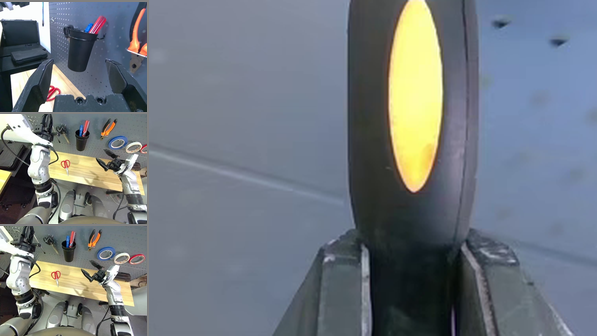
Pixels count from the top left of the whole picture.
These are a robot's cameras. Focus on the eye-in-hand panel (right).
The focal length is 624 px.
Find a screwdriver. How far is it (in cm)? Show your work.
Pixel: (411, 155)
Edges: (351, 196), (473, 196)
Span in pixels = 473 - 351 = 122 px
Real span ~ 2.2 cm
Distance from the camera = focal length * real span / span in pixels = 624 * 2.2 / 122 = 11.3 cm
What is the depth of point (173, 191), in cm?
24.1
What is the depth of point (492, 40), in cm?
24.1
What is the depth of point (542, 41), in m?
0.242
